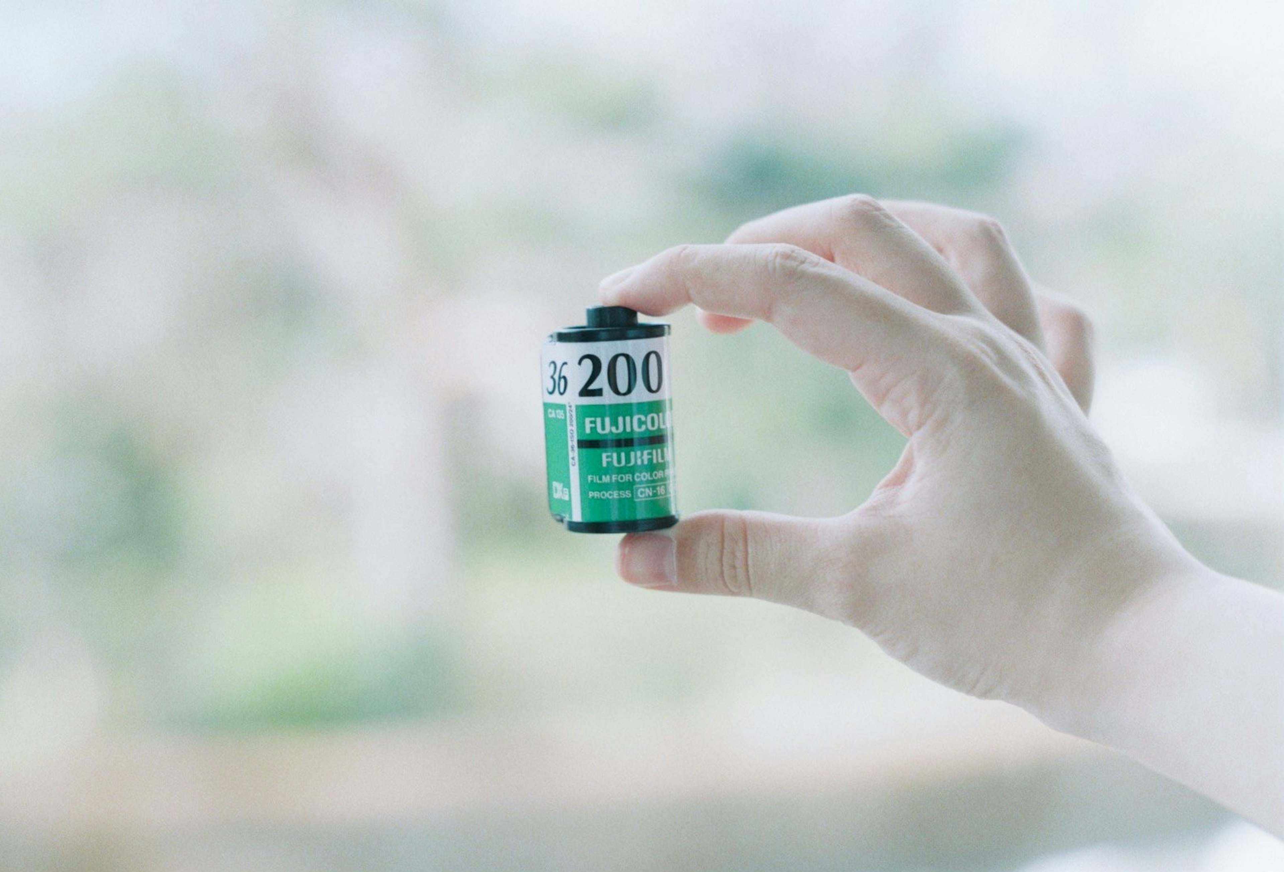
### real length of the film canister at (609,424)?
4.7cm.

### How about the film canister at (609,424), does it exceed 5cm across? Answer yes or no.
No.

